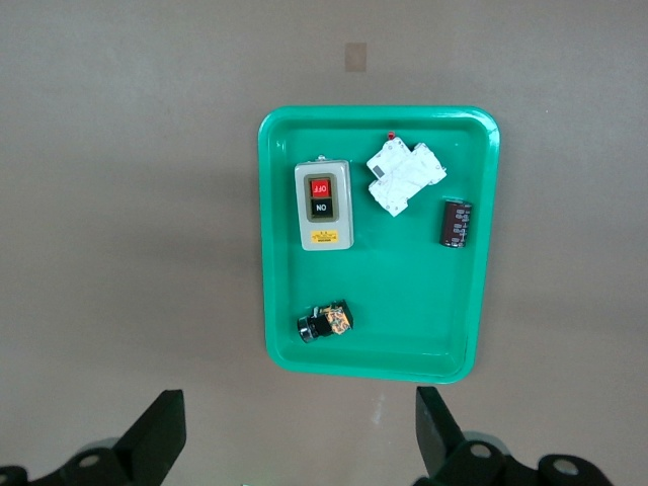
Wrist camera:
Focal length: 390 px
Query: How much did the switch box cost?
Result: Can't tell from the photo.
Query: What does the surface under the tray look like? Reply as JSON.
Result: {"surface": "plain, smooth, greyish-brown"}
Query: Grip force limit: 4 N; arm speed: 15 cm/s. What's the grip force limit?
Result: The grip force limit is 4 N.
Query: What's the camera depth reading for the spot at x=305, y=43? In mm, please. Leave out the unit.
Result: 429
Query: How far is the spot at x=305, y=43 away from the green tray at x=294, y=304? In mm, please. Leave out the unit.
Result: 314
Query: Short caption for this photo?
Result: Electrical parts in a tray
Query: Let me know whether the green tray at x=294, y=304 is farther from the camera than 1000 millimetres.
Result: no
